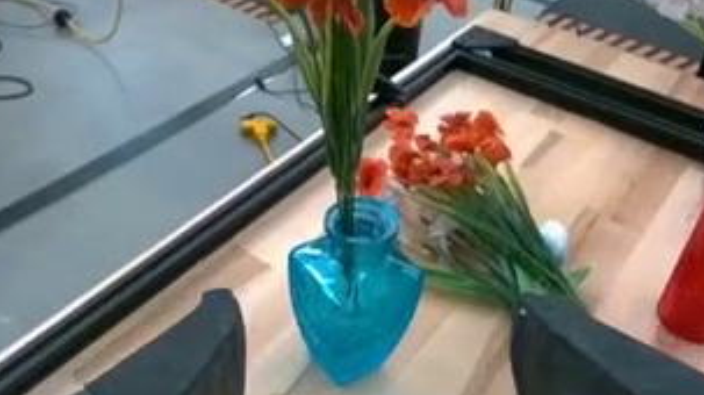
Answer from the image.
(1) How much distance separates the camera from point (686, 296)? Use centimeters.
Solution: 57.0 centimeters
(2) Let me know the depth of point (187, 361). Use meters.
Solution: 0.081 meters
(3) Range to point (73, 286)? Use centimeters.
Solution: 168.2 centimeters
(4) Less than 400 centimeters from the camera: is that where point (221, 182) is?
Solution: Yes
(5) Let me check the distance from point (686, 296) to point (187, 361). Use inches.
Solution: 22.0 inches
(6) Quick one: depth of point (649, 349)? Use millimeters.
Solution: 88 millimeters
